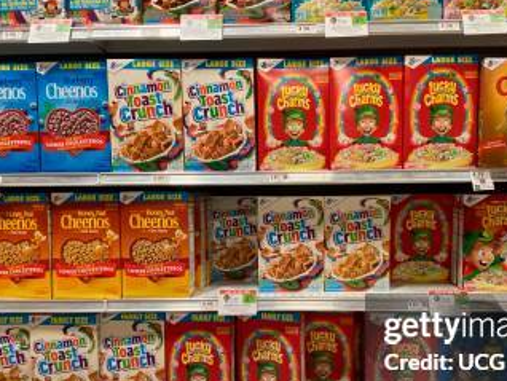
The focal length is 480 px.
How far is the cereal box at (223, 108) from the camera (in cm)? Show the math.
Edge pixels: (218, 59), (220, 171)
Physical span ≈ 38.7 cm
Apparent span = √((220 - 218)² + (171 - 59)²) = 112 px
Depth = focal length × physical span / apparent span = 480 × 38.7 / 112 = 165.9 cm
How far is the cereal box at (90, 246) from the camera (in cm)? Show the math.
Edge pixels: (85, 193), (87, 299)
Physical span ≈ 38.3 cm
Apparent span = √((87 - 85)² + (299 - 193)²) = 106 px
Depth = focal length × physical span / apparent span = 480 × 38.3 / 106 = 173.4 cm
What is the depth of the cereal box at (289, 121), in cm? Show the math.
Edge pixels: (293, 58), (293, 171)
Physical span ≈ 39.0 cm
Apparent span = 171 - 58 = 113 px
Depth = focal length × physical span / apparent span = 480 × 39.0 / 113 = 165.7 cm
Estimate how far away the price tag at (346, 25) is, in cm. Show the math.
Edge pixels: (324, 25), (368, 23)
Physical span ≈ 14.6 cm
Apparent span = √((368 - 324)² + (25 - 23)²) = 44 px
Depth = focal length × physical span / apparent span = 480 × 14.6 / 44 = 159.3 cm
